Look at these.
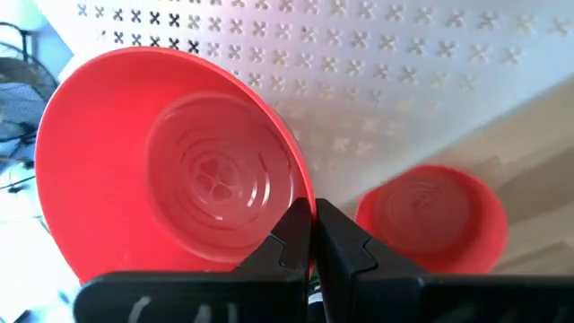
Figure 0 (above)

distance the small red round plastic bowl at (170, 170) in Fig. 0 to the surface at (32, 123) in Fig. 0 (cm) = 175.0
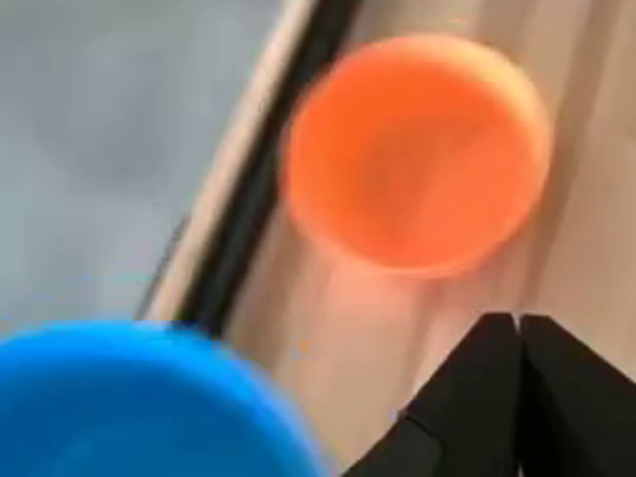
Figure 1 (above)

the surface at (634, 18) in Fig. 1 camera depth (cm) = 40.3
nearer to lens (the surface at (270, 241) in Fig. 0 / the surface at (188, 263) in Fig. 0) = surface at (270, 241) in Fig. 0
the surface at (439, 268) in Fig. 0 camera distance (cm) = 27.6
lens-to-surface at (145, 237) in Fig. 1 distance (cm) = 140.0
